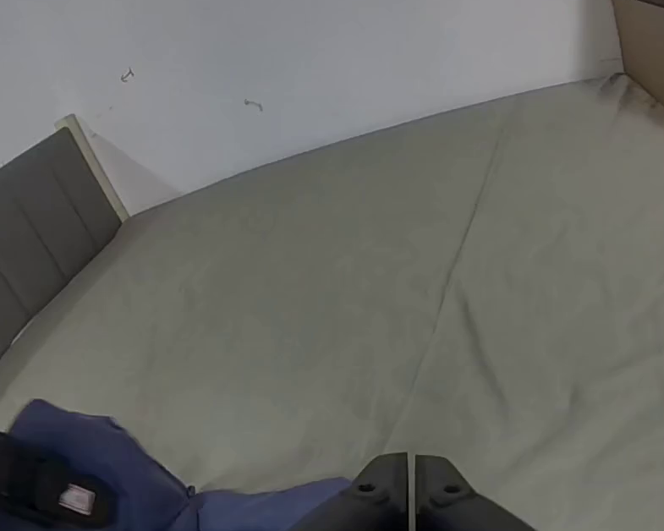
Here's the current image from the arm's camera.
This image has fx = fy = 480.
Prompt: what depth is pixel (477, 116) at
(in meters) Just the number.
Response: 0.989

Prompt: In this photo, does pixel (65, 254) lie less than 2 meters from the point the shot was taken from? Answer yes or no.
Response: yes

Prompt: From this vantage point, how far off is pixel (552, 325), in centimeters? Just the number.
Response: 42.2

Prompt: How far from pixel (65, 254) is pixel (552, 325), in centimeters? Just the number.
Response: 126.7

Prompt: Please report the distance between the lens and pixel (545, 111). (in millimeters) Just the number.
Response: 878

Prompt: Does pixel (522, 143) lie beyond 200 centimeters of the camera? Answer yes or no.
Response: no

